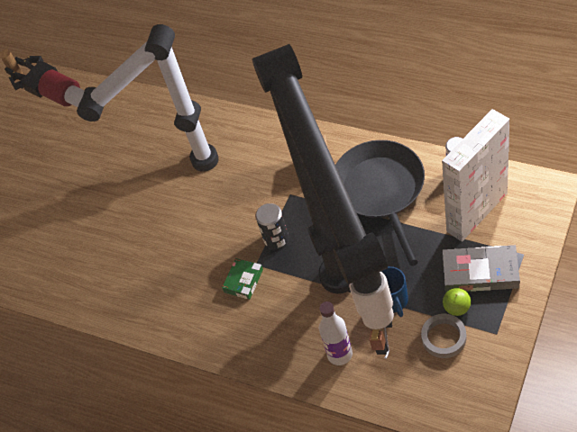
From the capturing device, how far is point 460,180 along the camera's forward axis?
2.242m

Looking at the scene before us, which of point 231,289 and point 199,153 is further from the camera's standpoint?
point 199,153

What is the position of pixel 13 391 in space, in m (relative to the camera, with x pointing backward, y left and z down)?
(-3.435, 0.949, 0.607)

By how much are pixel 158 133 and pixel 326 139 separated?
0.486 meters

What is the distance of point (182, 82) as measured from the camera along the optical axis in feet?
8.034

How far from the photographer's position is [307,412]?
3.213 meters

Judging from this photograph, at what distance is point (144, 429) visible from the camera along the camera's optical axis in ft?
10.745

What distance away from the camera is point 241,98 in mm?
3998

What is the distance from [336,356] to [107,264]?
0.687m

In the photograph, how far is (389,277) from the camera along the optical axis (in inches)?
93.95

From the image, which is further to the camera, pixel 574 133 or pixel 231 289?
pixel 574 133

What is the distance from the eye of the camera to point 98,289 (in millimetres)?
2559

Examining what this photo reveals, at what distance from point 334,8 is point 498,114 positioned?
6.680 feet

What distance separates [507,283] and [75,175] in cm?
122.3

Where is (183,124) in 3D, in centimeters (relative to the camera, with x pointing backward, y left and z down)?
(-255.1, 26.9, -23.4)

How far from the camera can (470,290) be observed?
2373 millimetres
